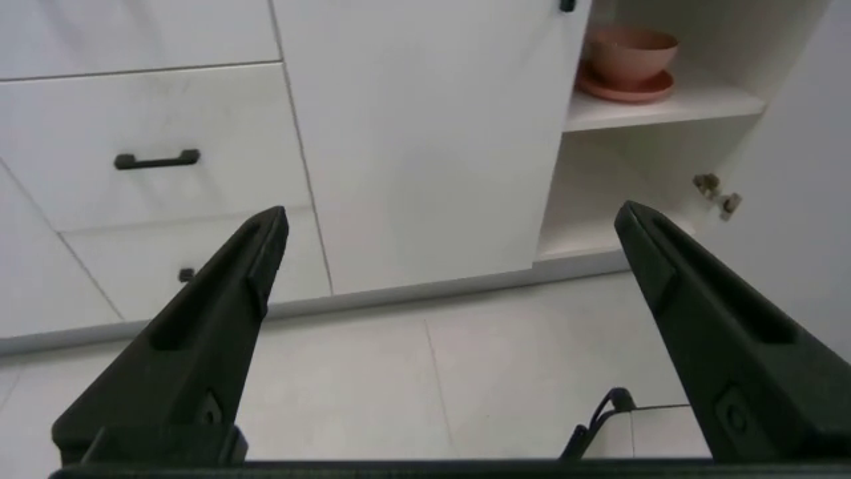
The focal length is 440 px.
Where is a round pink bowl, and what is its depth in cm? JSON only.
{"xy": [633, 52], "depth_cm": 71.0}
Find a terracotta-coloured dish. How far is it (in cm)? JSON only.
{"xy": [654, 88], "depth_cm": 74.1}
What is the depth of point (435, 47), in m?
0.553
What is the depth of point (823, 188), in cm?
67.8
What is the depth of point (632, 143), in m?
1.065
